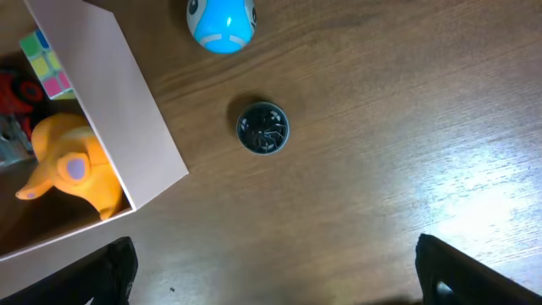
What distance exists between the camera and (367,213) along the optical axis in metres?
0.300

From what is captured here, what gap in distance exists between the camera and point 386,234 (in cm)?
30.2

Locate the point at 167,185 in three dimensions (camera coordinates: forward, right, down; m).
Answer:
(0.266, -0.098, 0.033)

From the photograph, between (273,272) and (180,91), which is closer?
(180,91)

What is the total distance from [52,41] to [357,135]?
0.886 ft

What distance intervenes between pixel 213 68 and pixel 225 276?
0.249 meters

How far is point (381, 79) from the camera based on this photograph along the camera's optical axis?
26.7 cm

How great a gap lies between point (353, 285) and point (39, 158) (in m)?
0.362

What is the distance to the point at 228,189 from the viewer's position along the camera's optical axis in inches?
12.38

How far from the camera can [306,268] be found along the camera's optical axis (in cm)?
32.4

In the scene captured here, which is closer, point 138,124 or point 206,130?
point 138,124

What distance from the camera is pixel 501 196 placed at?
0.277 m

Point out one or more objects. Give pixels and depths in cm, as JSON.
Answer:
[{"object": "ball", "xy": [220, 19], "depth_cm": 22.0}]

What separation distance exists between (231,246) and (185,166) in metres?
0.111

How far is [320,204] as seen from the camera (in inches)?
11.97

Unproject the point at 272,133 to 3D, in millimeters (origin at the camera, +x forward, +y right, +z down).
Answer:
(268, 4, -18)

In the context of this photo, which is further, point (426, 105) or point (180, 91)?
point (180, 91)

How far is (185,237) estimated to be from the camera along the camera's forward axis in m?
0.336
